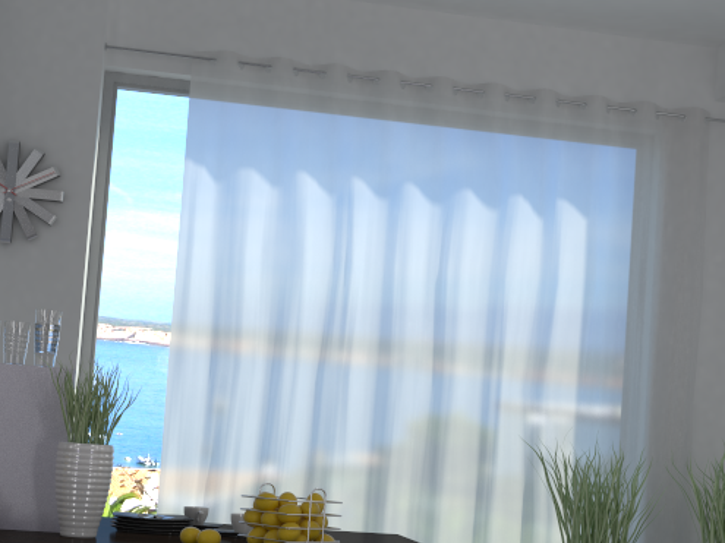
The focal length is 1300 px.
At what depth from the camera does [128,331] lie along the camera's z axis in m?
6.70

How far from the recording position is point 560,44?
23.4ft

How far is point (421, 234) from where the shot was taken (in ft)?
22.3

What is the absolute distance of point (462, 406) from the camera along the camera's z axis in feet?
22.1

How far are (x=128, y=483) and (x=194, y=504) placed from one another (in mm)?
413

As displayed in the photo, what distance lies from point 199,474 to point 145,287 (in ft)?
3.37

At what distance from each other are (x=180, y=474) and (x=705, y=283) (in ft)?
9.90

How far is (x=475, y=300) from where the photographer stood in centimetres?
679

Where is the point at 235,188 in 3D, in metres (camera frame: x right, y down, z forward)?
(-0.65, -0.42, 6.69)

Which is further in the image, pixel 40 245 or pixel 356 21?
pixel 356 21

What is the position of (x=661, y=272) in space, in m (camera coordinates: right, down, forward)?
(1.62, 0.01, 7.04)

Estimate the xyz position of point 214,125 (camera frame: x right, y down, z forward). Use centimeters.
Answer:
(-75, -74, 669)

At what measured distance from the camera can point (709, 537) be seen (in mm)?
6283

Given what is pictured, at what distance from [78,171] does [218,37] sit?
1039 millimetres

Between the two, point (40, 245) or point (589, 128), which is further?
point (589, 128)

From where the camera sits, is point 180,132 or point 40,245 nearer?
point 40,245

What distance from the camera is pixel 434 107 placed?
22.6ft

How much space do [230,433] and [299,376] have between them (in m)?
0.45

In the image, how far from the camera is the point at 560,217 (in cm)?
697

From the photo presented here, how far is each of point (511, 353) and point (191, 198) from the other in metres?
1.85

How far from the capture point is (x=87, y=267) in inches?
261
